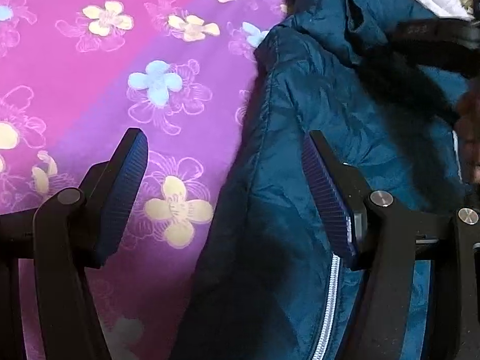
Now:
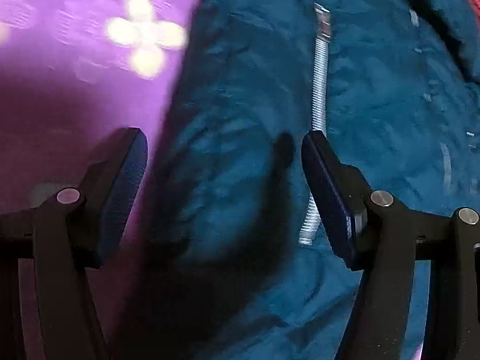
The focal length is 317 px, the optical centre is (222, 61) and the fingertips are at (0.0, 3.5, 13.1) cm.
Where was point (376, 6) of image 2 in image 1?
[403, 151]
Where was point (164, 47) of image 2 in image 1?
[194, 222]
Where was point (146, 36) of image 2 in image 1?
[179, 213]
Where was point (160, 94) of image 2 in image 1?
[188, 260]
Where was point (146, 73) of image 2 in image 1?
[177, 243]
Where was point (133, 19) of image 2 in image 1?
[168, 199]
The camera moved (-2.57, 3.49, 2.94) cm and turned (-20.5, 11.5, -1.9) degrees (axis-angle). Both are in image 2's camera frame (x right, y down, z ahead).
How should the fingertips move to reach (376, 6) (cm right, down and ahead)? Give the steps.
In image 1: (403, 151)
Lens distortion: too large to triangulate
Depth ≈ 24.8 cm
Right of the camera ≈ 13.3 cm
Down from the camera ≈ -4.8 cm
From the fingertips = (right, down, depth) − fingertips = (13.3, -4.8, 24.8) − (0.0, 3.5, 13.1) = (13.3, -8.3, 11.7) cm
Would closing now pinch that exact spot? no
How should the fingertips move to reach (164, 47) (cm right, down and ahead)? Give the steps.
In image 1: (194, 222)
Lens distortion: too large to triangulate
Depth ≈ 14.9 cm
Right of the camera = (x − centre x) × depth ÷ focal length = (164 − 222) × 14.9 ÷ 317 = -2.7 cm
Down from the camera = (y − centre y) × depth ÷ focal length = (47 − 61) × 14.9 ÷ 317 = -0.7 cm
From the fingertips = (right, down, depth) − fingertips = (-2.7, -0.7, 14.9) − (0.0, 3.5, 13.1) = (-2.7, -4.2, 1.8) cm
Would closing now pinch that exact spot? no
